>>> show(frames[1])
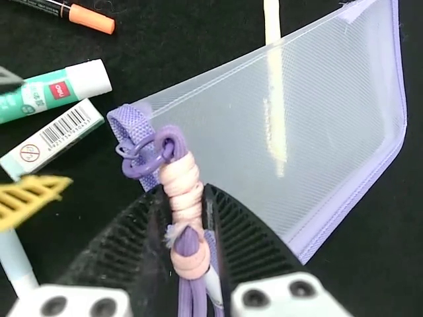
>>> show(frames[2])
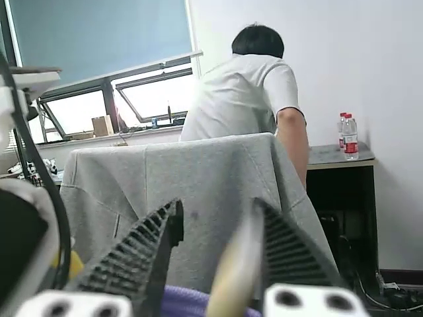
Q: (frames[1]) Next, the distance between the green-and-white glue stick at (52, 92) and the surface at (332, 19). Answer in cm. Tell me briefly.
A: About 21.3 cm apart.
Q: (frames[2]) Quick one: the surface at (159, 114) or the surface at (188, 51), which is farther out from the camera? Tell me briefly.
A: I'd go with the surface at (159, 114).
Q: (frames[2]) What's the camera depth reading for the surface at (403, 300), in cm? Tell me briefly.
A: 143.0 cm or so.
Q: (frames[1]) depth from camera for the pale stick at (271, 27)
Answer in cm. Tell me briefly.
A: Depth: 22.7 cm.
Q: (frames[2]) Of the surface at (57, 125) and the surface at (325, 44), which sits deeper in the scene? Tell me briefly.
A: That would be the surface at (57, 125).
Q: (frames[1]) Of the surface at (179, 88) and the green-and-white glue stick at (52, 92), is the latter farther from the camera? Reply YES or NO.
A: NO
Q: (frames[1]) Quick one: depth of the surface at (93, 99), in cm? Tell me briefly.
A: About 19.2 cm.
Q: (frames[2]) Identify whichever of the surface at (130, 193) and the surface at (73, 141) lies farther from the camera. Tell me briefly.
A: It would be the surface at (73, 141).
